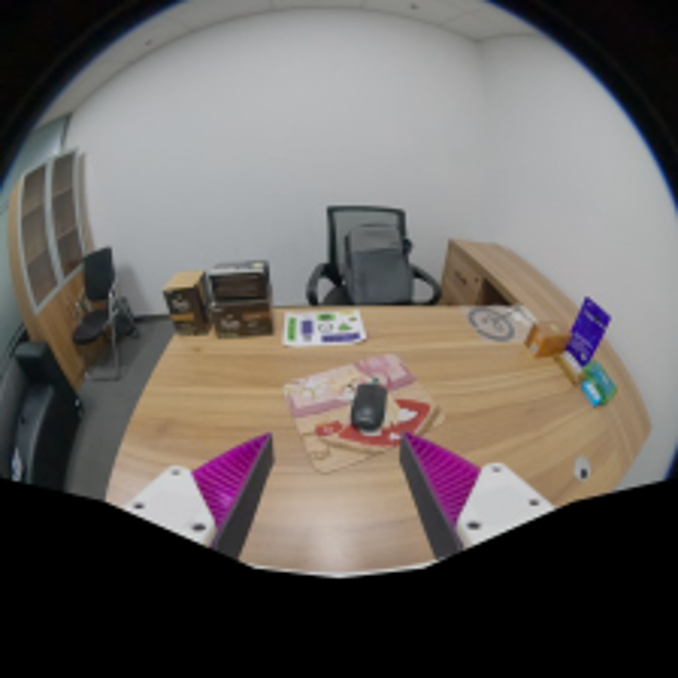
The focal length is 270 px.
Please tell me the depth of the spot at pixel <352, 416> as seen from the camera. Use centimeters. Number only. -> 43.6
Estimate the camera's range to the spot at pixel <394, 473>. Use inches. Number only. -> 14.7
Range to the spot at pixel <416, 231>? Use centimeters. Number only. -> 167.6
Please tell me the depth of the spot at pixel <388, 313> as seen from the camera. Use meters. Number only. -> 0.727
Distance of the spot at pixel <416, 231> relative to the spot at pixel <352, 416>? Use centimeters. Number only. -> 159.6
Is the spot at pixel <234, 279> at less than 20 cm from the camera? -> Nope.
